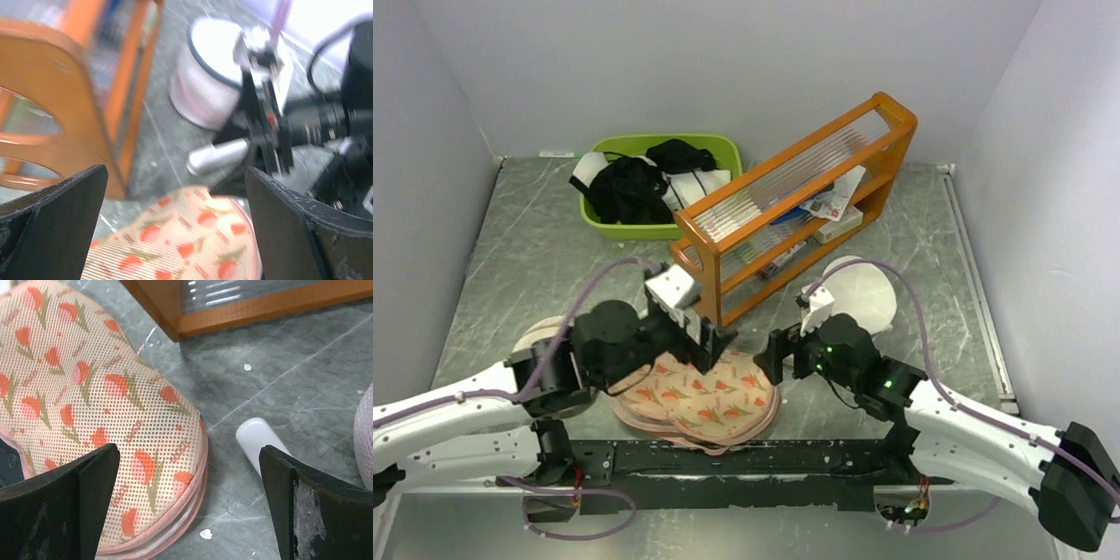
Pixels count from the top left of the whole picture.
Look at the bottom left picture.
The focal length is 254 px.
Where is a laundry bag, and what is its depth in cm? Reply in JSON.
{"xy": [81, 396], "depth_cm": 24.2}
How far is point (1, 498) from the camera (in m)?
0.068
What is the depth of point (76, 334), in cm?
27.1
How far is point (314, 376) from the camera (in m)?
0.223
